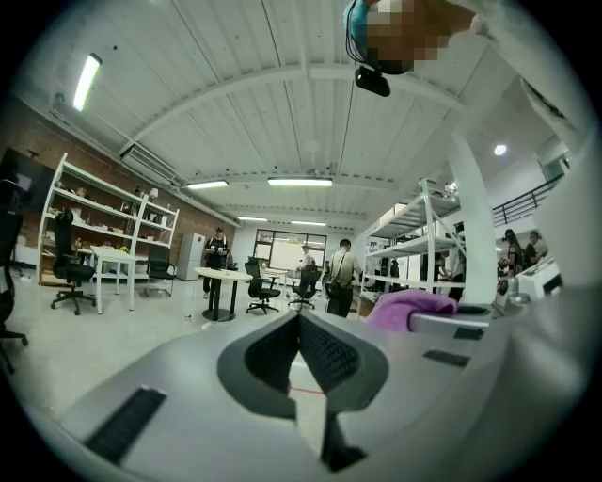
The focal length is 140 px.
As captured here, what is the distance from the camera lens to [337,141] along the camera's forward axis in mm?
1803

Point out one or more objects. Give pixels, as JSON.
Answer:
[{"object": "cloth", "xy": [412, 306]}]

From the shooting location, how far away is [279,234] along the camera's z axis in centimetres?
528.7

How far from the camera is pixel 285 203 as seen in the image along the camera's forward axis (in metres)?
4.33

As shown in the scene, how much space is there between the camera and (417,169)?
1.86 m

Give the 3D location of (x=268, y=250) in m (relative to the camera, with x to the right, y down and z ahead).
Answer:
(-1.189, 0.388, 5.235)

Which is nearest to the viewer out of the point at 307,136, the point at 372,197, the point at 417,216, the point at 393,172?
the point at 417,216

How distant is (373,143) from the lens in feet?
5.53

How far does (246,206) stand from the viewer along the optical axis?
483.4cm

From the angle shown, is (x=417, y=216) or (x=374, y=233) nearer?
(x=417, y=216)

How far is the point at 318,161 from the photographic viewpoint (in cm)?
230.3

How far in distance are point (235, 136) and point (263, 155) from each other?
592mm

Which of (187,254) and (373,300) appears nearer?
(373,300)

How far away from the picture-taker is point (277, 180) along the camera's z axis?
240.6cm

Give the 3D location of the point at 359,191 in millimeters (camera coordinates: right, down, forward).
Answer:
(1380, -1137, 3047)

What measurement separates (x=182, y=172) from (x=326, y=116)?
3.54m

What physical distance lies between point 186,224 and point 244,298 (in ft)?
10.20

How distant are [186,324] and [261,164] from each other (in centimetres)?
292.1
